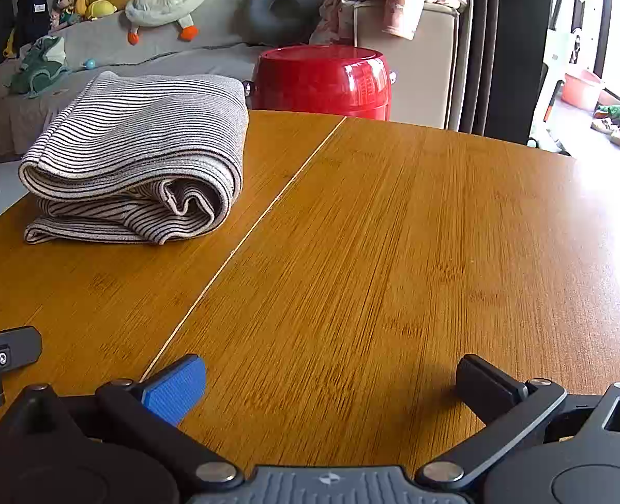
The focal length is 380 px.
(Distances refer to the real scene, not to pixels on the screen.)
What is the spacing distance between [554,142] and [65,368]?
1.996 metres

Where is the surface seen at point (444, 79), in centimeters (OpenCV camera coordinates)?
(30.7, -40.3, 79.6)

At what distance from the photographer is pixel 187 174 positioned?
0.205 m

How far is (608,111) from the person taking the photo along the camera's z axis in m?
2.261

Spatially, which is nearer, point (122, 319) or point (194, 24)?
point (122, 319)

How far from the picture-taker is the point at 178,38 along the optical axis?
144.5 cm

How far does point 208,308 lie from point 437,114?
32.69 inches

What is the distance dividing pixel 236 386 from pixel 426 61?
84.3 cm

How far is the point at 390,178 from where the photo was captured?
288mm

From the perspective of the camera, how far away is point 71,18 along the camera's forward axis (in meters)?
1.608

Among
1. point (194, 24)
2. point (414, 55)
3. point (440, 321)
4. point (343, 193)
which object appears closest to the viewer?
point (440, 321)

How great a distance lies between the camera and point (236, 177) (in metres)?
0.233

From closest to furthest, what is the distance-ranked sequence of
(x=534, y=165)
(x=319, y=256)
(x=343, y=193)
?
(x=319, y=256)
(x=343, y=193)
(x=534, y=165)

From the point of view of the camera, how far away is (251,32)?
1.351m

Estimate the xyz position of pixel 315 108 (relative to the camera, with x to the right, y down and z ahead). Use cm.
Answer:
(0.8, -23.4, 60.3)

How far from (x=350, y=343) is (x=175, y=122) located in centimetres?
18.2

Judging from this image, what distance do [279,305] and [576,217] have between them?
0.758 ft

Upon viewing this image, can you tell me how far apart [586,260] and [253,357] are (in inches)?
8.37

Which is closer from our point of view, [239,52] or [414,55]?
[414,55]

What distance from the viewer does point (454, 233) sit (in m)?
0.230

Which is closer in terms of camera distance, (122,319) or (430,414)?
(430,414)

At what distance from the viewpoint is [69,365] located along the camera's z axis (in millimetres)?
157

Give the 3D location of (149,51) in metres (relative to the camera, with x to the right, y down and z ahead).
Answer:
(-0.748, -0.925, 1.499)
